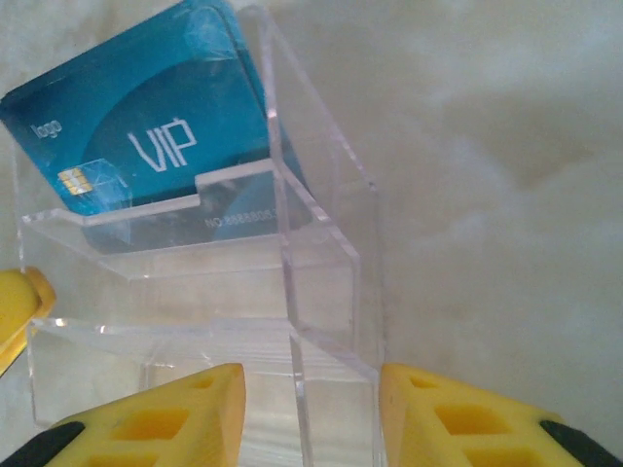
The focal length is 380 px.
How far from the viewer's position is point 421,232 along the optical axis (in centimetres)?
12.0

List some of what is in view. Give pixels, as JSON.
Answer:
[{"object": "clear plastic stand", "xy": [321, 272]}]

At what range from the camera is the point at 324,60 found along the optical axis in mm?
147

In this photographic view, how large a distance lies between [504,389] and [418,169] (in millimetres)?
69

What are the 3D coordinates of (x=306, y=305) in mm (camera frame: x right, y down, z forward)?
(-2, 24, 134)

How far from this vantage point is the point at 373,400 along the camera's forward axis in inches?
4.65

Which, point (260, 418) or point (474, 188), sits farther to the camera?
point (260, 418)

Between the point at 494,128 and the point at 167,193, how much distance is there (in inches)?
3.92

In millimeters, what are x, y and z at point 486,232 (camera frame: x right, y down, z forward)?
(51, -2, 111)

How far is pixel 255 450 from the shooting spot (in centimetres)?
13.5

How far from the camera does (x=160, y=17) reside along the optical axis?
8.5 centimetres

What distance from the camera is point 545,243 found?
10.4 centimetres

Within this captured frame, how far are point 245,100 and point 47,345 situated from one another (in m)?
0.192

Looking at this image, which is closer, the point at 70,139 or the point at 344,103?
the point at 70,139

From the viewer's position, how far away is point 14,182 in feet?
0.807

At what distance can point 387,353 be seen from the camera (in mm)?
119

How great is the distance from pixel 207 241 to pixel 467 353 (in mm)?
88
